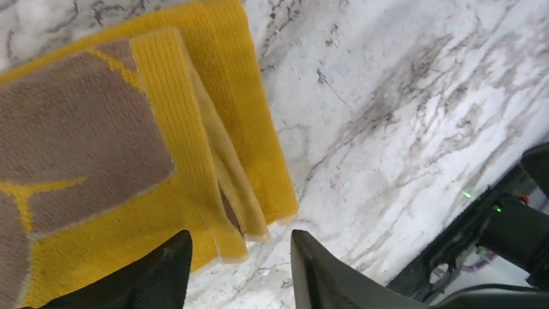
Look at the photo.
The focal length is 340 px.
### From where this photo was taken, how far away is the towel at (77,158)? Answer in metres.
The depth is 0.112 m.

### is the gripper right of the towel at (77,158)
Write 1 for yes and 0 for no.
1

